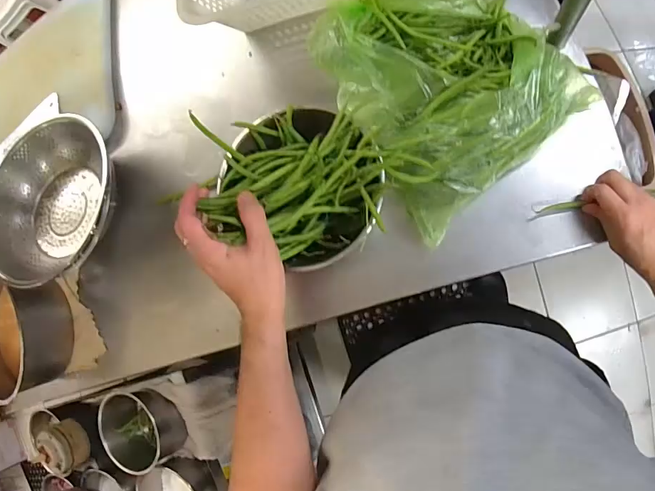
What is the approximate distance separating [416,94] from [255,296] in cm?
27.3

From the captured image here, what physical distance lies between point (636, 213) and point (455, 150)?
201 mm

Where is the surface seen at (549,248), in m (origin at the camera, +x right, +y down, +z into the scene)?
(0.249, -0.003, 0.448)

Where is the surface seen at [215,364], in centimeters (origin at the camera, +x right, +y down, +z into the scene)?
(-17.0, 17.3, 62.2)

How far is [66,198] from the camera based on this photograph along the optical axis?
0.554 meters

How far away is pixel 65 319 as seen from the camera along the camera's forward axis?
21.90 inches

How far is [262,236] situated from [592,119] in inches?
15.87

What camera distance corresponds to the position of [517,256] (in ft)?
1.510

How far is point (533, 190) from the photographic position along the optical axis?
1.479 ft

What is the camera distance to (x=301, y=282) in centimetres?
52.4

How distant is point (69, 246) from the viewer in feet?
1.765

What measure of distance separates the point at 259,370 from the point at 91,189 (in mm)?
380

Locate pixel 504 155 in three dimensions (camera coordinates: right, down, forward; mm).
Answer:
(172, -94, 403)

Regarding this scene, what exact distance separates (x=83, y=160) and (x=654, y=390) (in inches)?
62.94

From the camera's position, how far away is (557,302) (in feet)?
3.939

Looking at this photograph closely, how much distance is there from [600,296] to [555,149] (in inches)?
37.98

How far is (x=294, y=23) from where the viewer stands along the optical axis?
0.518 metres

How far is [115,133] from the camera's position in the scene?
0.578 m
